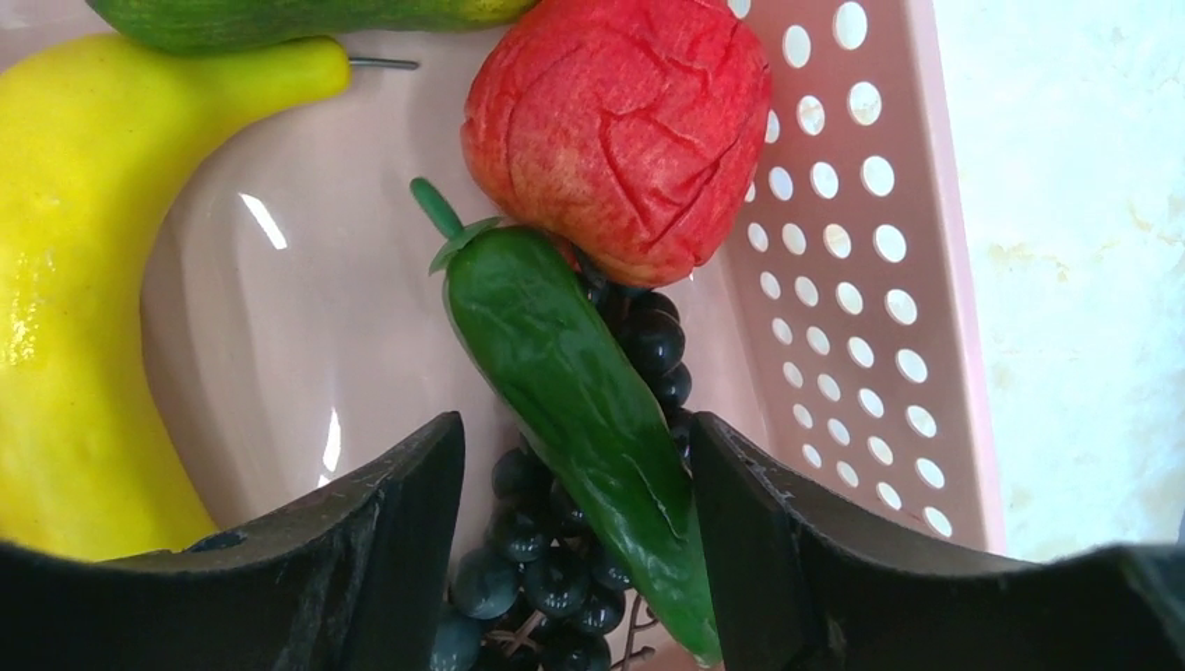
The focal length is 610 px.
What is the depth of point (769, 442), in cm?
21.2
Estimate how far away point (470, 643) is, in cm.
15.8
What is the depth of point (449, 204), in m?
0.160
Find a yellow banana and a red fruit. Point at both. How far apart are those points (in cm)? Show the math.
Yellow banana: pixel (120, 112), depth ≈ 11.4 cm
Red fruit: pixel (619, 101), depth ≈ 11.1 cm
Difference in the image plane ≈ 9.5 cm
Depth difference = 11.4 − 11.1 = 0.3 cm
Total distance = √(difference in the image plane² + depth difference²) = √(9.5² + 0.3²) = 9.5 cm
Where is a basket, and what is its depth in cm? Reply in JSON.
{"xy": [306, 357], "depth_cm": 16.3}
